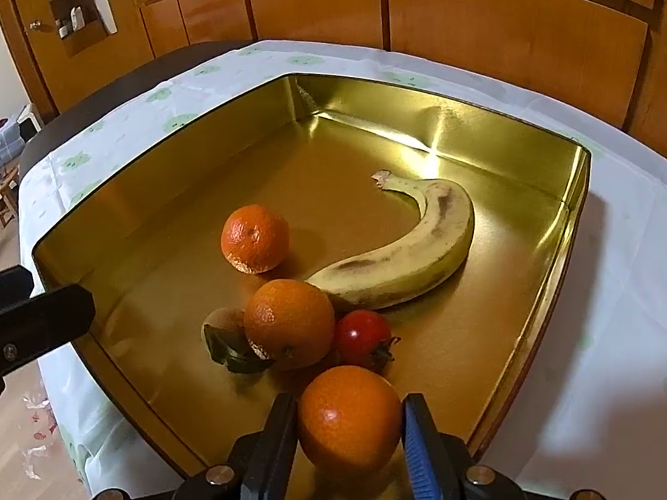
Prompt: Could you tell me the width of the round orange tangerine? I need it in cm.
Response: 3

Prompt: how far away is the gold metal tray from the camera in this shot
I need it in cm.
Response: 16

